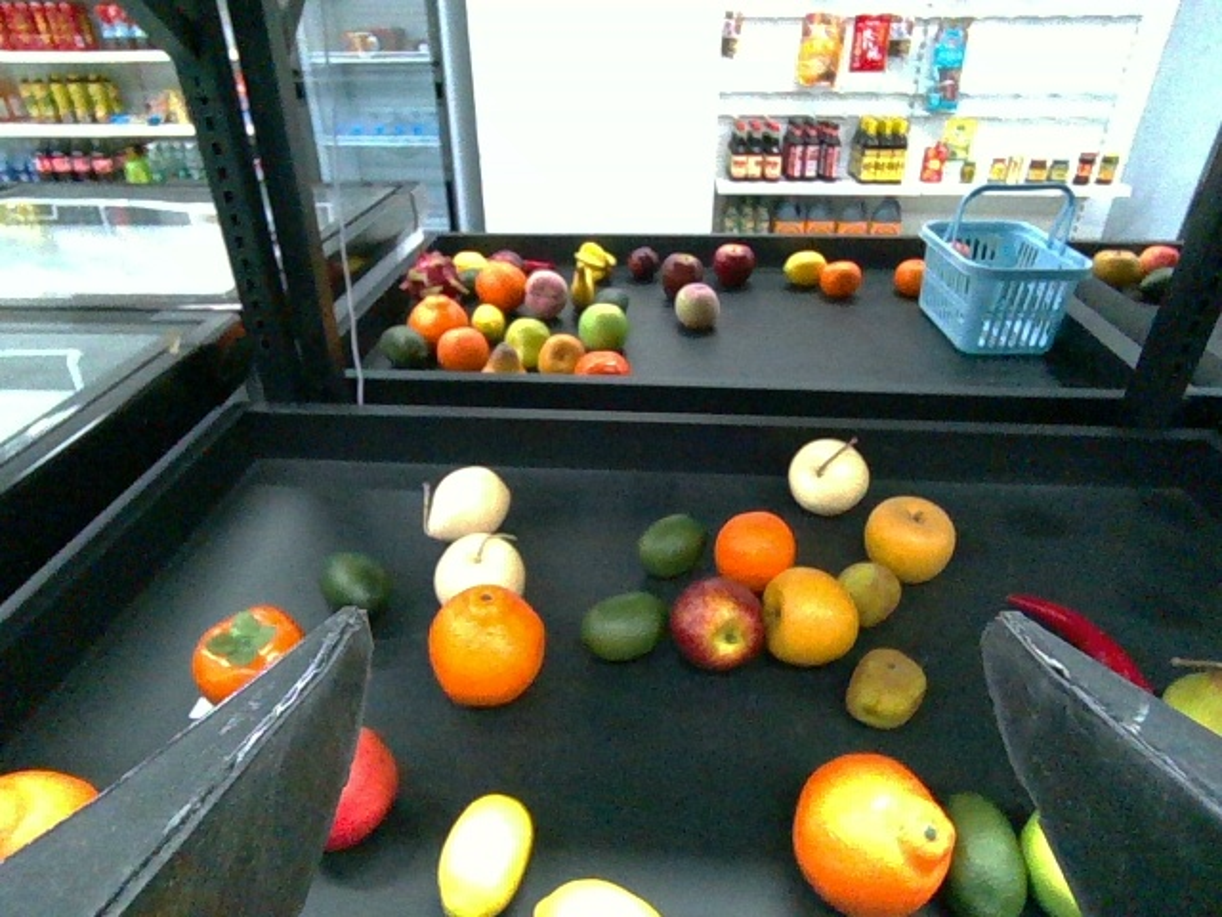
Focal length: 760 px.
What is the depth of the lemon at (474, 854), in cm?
50.9
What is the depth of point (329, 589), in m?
0.721
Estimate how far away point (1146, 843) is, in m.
0.074
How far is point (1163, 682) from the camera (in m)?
0.675
